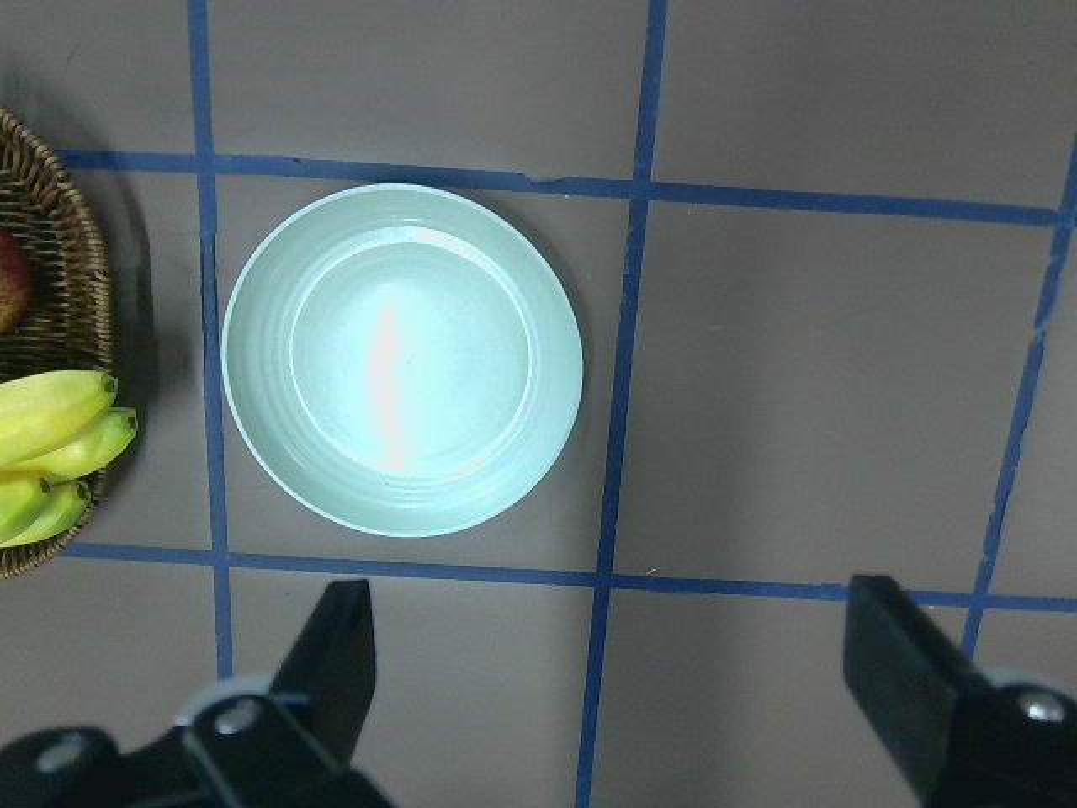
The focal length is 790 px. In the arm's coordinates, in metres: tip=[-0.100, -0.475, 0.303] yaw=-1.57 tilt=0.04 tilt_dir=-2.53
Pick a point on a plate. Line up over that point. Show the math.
Plate: pixel (401, 357)
Going straight down, the gripper lands at: (572, 351)
Error right in the picture ≈ -0.098 m
Error up in the picture ≈ -0.004 m
Picture right, in the arm's axes = (cos(yaw), sin(yaw)) = (cos(-1.57), sin(-1.57)) = (0.001, -1.000)
Picture up, in the arm's axes = (-sin(yaw), cos(yaw)) = (1.000, 0.001)
Move = error right × picture right + error up × picture up = -0.098 × (0.001, -1.000) + (-0.004) × (1.000, 0.001) = (-0.004, 0.098) m
Goal = tip + move = (-0.100, -0.475) + (-0.004, 0.098) = (-0.104, -0.377) m
Length of the move = √((-0.004)² + 0.098²) = 0.098 m
Already lined up (within 0.02 m)? 0.098 ≥ 0.02, so no
